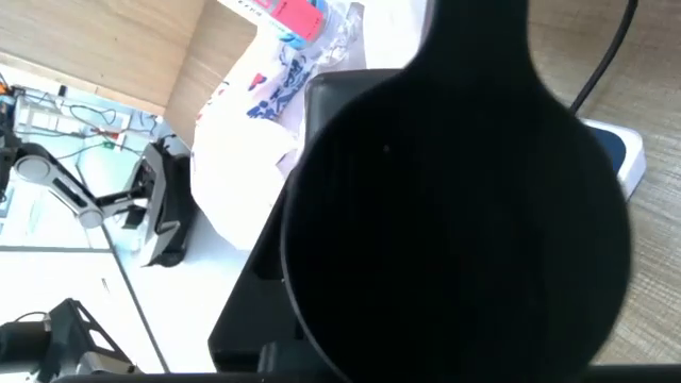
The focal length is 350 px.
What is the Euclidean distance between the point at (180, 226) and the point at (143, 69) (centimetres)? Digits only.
155.0
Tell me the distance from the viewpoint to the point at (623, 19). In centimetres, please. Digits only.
21.8
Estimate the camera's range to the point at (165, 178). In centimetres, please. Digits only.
189.3
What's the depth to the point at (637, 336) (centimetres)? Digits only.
19.2
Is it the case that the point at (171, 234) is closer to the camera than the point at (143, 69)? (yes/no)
no
